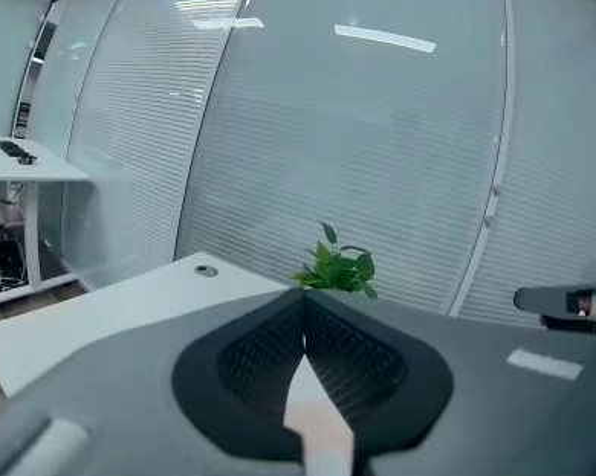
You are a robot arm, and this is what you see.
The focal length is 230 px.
What is the depth value of the surface at (176, 40)?
28.9 inches.
what is distance of the surface at (240, 93) to the camera
28.7 inches.
From where this photo was taken, how far away is the surface at (393, 191)?
27.4 inches.
Which is closest to the camera between the surface at (185, 43) and the surface at (381, 66)?
The surface at (381, 66).
